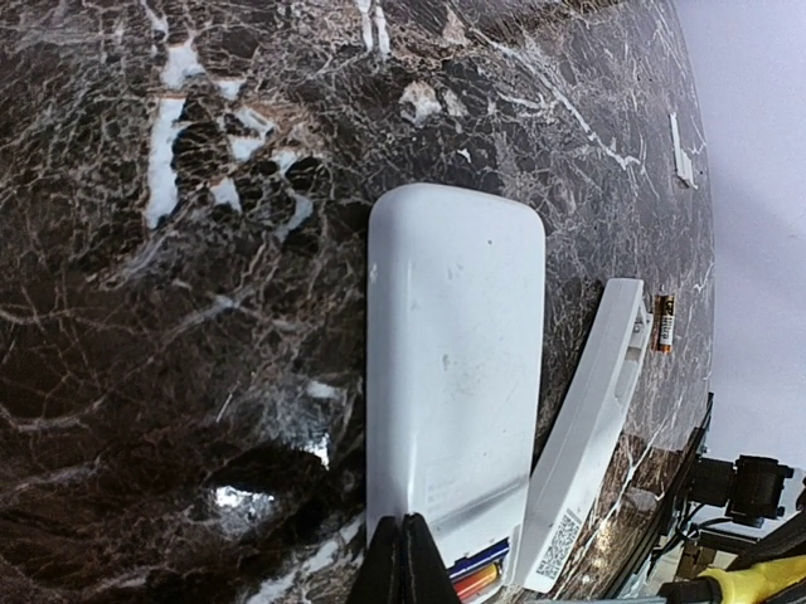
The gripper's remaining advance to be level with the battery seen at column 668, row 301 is 20 cm.
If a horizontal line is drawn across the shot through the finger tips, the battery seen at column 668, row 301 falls above it.
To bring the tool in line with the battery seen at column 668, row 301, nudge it right.
